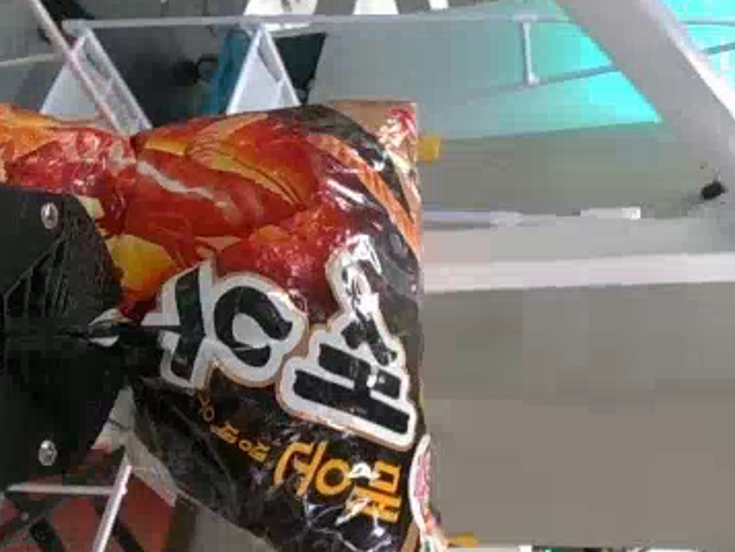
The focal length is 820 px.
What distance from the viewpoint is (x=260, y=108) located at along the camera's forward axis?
5.668 ft

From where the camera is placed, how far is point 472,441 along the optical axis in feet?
5.285

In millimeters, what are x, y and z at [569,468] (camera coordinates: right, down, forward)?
(413, 396, 1628)

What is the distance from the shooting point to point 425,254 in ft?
0.895

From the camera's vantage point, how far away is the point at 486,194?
5.750 feet

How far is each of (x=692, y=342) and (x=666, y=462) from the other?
0.297 metres

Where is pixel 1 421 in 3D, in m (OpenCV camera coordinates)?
(-0.065, 0.026, 0.144)

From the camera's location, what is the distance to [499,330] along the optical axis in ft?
4.980

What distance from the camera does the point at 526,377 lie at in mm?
1452

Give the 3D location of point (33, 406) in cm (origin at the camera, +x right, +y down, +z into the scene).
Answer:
(-6.3, 2.5, 15.3)

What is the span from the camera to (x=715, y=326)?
1.386 metres

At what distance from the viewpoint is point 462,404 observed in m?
1.524

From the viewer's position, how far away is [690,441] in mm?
1486
